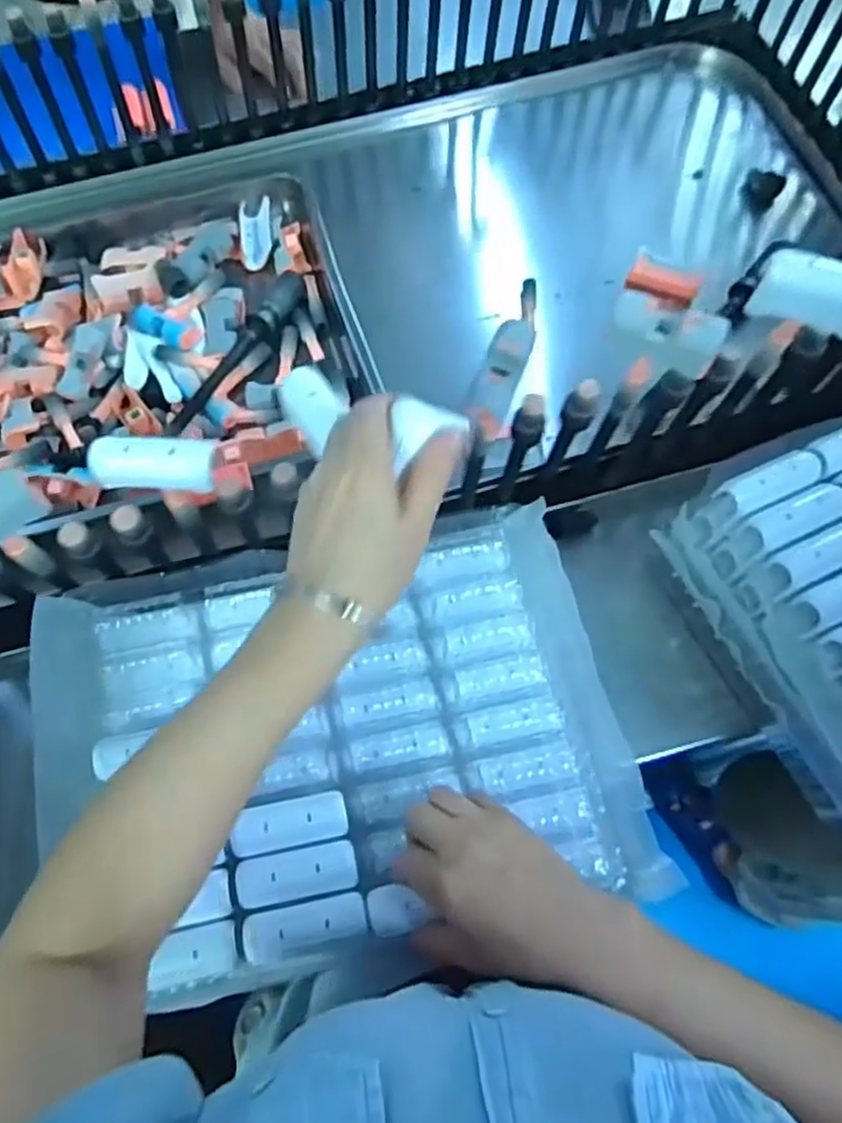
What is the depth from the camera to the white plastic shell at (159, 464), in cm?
45.1
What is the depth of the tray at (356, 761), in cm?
50.3
